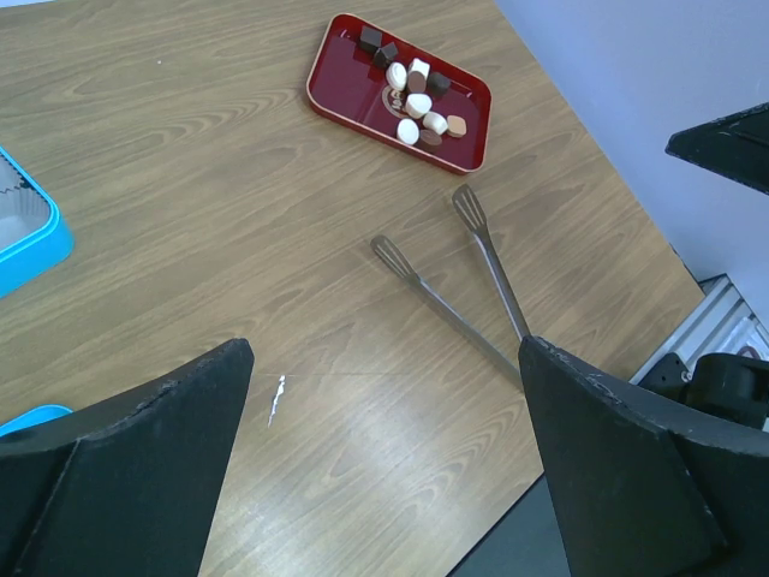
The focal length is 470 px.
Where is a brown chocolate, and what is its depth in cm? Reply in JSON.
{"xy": [430, 141], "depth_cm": 59.2}
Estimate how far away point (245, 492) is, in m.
0.40
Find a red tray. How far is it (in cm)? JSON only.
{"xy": [349, 90], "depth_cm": 58.8}
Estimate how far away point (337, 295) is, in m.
0.49
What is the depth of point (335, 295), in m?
0.49
